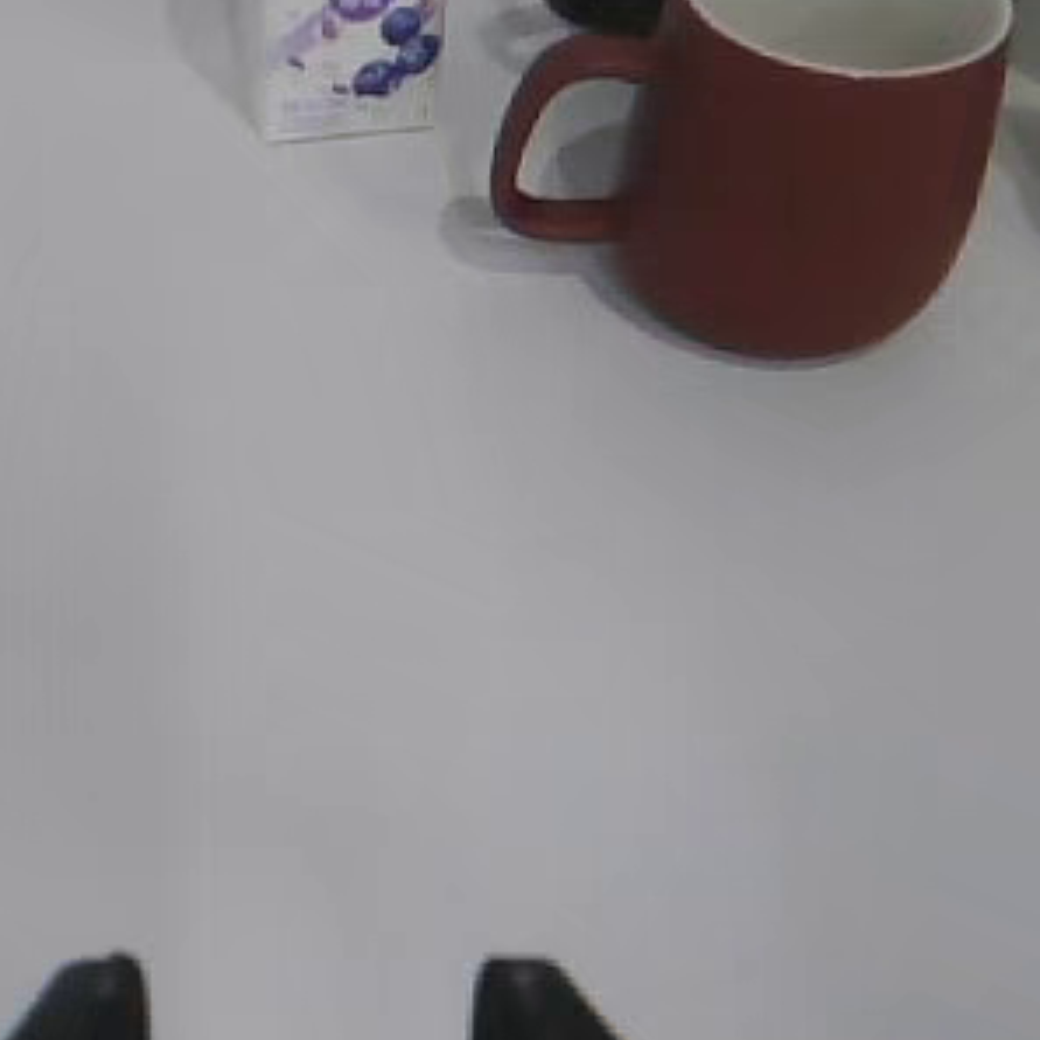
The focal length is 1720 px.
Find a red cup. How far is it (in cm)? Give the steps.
Position in the image: (744, 145)
Edges: (553, 49), (978, 190)
Apparent size = √((978 - 553)² + (190 - 49)²) = 448 px
Actual size ≈ 10.5 cm
Depth = focal length × actual size / apparent size = 1720 × 10.5 / 448 = 40.3 cm
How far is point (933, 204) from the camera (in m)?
0.401
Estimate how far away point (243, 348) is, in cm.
43.8
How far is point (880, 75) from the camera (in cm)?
37.5
